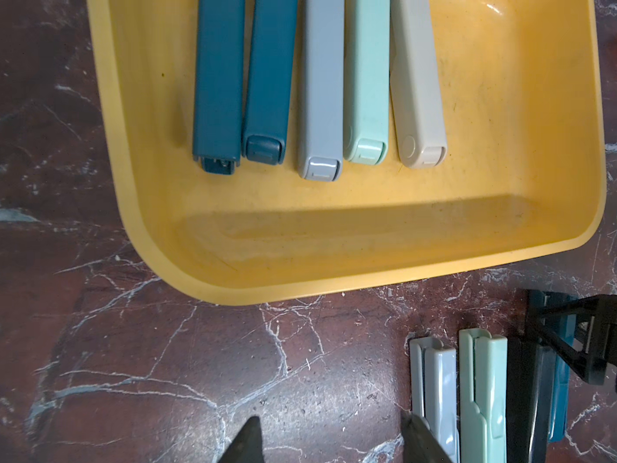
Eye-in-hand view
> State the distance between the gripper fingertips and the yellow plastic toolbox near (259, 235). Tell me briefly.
The gap is 5.7 in.
